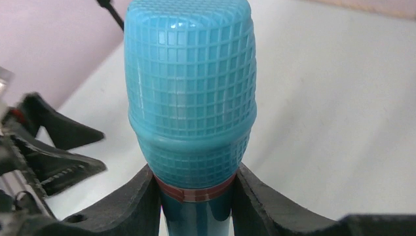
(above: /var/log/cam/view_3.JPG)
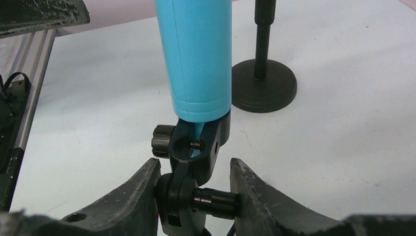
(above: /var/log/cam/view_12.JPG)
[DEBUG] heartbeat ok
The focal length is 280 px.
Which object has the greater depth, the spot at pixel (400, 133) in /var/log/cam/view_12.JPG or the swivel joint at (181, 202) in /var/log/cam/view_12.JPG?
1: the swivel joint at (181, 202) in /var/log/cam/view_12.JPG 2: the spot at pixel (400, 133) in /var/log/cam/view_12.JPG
2
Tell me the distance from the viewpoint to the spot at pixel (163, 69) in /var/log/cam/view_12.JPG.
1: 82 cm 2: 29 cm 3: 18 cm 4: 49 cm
4
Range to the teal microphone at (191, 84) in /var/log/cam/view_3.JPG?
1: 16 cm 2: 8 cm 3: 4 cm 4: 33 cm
2
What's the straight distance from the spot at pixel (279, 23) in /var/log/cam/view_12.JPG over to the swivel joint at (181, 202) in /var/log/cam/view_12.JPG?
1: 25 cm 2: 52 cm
2
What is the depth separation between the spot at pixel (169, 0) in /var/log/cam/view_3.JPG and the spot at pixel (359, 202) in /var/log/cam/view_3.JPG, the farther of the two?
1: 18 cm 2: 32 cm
2
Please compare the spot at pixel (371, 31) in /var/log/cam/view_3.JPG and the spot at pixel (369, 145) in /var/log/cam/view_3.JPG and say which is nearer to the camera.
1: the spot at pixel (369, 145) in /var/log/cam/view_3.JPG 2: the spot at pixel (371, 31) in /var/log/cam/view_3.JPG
1
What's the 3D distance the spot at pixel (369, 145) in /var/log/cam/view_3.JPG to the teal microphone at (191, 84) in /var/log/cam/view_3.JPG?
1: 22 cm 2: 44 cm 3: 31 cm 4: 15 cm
2
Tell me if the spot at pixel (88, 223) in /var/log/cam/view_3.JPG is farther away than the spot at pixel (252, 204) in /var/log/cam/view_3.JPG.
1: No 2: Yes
1
